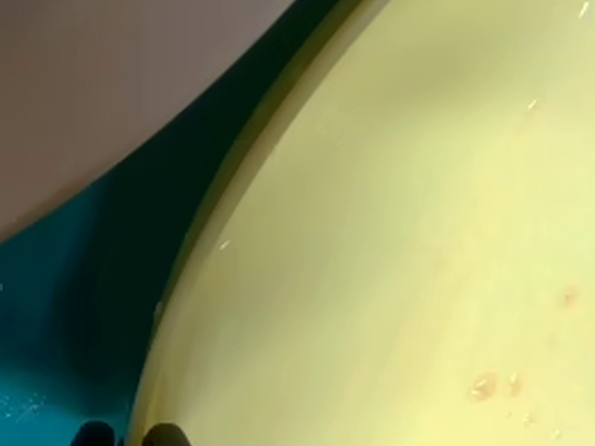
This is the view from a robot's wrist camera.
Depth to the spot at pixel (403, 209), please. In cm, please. 10.0 cm
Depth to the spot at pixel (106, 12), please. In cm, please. 6.9 cm
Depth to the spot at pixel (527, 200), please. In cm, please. 10.8 cm
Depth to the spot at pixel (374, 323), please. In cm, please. 10.6 cm
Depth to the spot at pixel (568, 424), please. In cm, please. 13.2 cm
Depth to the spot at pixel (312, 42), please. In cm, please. 8.7 cm
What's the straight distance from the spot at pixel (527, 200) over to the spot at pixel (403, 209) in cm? 1.9 cm
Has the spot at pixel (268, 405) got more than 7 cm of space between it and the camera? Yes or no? yes
